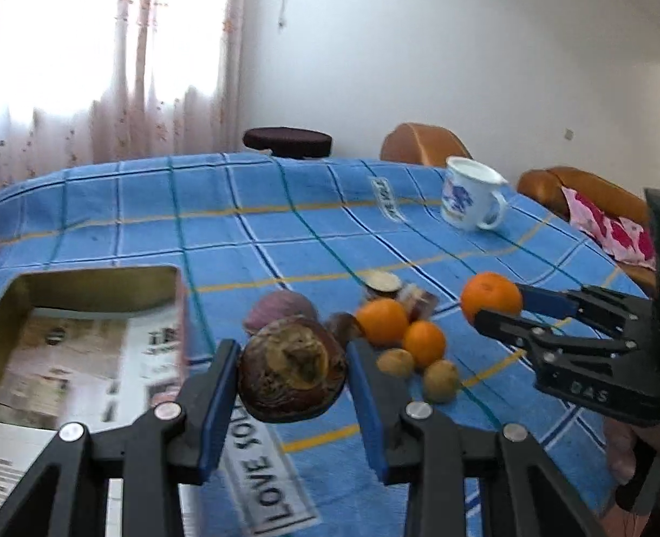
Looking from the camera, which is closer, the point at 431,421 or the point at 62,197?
the point at 431,421

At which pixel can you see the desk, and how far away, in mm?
(411, 230), 458 mm

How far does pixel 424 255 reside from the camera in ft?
1.279

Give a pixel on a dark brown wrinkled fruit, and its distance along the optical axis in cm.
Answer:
(293, 374), 10.3 cm

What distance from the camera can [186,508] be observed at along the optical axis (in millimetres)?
118

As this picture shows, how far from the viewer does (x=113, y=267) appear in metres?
0.211

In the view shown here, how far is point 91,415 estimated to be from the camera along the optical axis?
0.477 ft

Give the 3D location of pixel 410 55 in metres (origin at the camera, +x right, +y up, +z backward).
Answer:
(0.655, 1.595, -2.077)

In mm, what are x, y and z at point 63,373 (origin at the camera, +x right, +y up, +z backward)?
(-178, -73, -162)

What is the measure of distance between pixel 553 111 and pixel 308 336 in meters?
3.115

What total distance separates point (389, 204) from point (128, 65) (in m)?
1.286

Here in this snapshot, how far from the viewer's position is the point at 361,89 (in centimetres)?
225.3

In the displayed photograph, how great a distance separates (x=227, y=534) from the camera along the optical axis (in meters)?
0.113

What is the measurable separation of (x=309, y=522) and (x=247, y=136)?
2.179 m

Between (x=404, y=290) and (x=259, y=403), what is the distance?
190 mm

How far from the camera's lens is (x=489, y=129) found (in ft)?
7.482

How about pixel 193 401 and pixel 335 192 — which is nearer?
pixel 193 401

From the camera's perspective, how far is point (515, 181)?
2.455m

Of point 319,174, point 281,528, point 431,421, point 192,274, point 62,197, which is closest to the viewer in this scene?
point 431,421
